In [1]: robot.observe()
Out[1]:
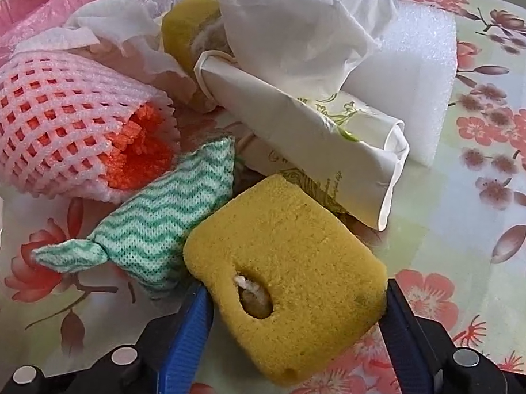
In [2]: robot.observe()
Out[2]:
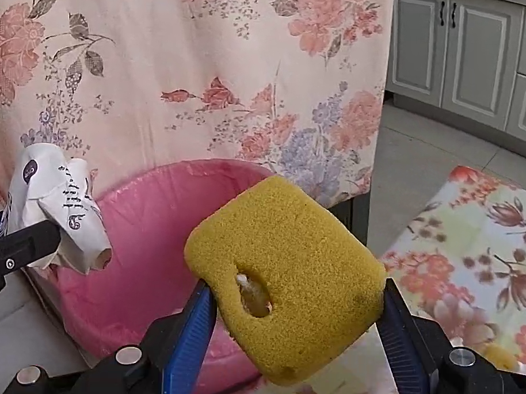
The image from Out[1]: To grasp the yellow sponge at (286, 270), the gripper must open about 5.2 cm.
